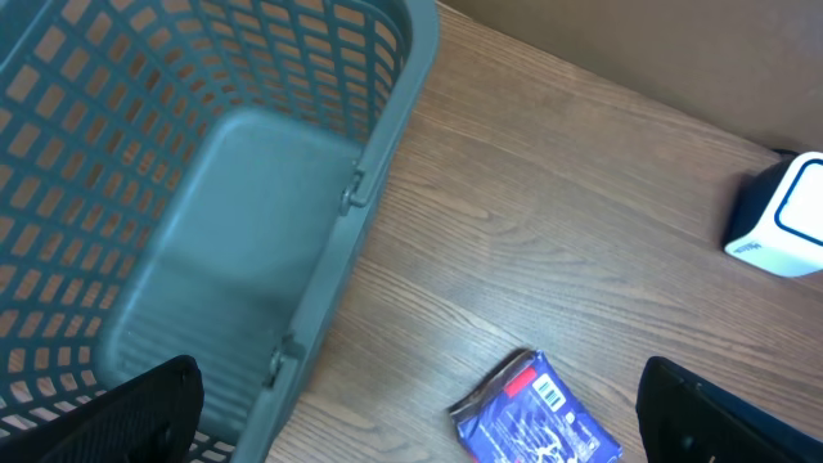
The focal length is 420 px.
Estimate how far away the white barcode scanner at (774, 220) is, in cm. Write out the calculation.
Physical size: about 12.9 cm
Opposite edges: (774, 166), (774, 273)
Size in the image = 273 - 166 = 107 px
Distance from the camera = focal length * physical size / size in the image = 420 * 12.9 / 107 = 50.6 cm
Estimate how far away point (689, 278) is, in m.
0.515
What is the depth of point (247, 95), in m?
0.510
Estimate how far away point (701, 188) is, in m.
0.544
